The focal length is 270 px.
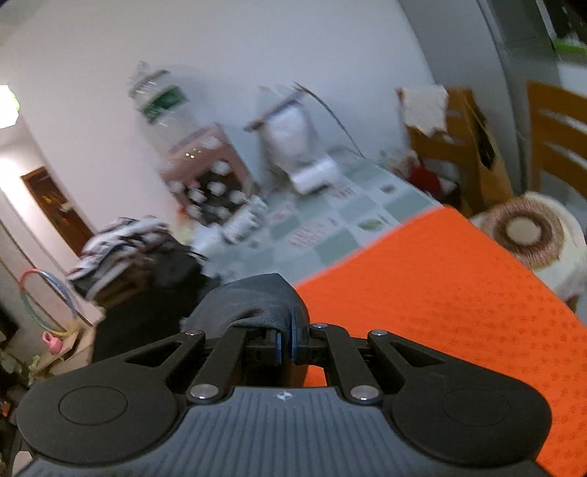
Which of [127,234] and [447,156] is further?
[447,156]

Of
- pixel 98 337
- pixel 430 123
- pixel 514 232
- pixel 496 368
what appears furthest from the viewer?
pixel 430 123

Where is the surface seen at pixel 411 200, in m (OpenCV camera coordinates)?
(0.290, -0.105, 0.575)

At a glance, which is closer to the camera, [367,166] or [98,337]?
[98,337]

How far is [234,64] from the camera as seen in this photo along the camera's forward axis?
2.980ft

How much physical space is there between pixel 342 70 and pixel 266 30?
14.55 inches

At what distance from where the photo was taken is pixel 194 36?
0.812 m

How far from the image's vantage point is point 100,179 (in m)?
1.018

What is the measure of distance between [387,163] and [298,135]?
0.555m

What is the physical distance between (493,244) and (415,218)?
0.601 feet

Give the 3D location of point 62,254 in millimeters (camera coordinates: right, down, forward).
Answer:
(-2297, 76, 2125)

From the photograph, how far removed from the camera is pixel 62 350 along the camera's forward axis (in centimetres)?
205.6

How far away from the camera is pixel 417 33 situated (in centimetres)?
91.0

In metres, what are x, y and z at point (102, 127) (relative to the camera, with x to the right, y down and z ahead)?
(-0.796, -0.519, 0.910)

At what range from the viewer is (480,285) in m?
0.333

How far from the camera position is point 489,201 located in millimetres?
816

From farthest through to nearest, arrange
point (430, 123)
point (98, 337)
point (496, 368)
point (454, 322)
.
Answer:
point (430, 123)
point (98, 337)
point (454, 322)
point (496, 368)

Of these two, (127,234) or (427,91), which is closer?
(127,234)

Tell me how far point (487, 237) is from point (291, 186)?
722mm

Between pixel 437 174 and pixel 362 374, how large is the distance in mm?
1218

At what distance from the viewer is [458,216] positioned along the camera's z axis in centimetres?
45.7

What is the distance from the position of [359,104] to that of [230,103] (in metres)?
0.560

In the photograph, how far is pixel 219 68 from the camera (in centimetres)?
90.5
